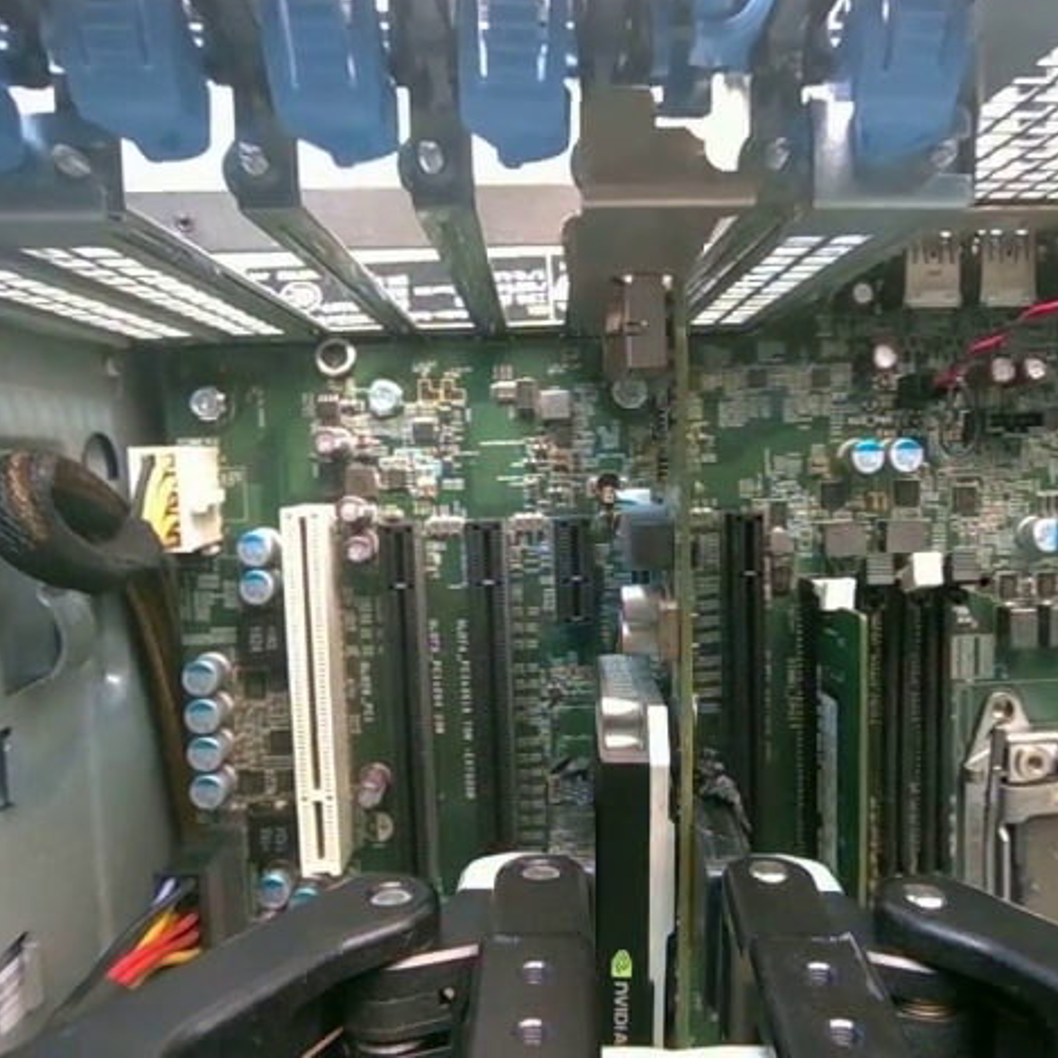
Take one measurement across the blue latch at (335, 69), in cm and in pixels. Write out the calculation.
Real size ≈ 1.1 cm
Opposite edges: (273, 83), (383, 60)
Size in the image = √((383 - 273)² + (83 - 60)²) = 112 px
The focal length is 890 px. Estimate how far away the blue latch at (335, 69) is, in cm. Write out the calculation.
Depth = focal length × real size / size in the image = 890 × 1.1 / 112 = 8.7 cm
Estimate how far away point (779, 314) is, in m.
0.195
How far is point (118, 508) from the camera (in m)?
0.176
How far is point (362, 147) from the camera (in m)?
0.097
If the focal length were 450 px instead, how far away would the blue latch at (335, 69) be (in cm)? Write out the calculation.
Depth = focal length × real size / size in the image = 450 × 1.1 / 112 = 4.4 cm
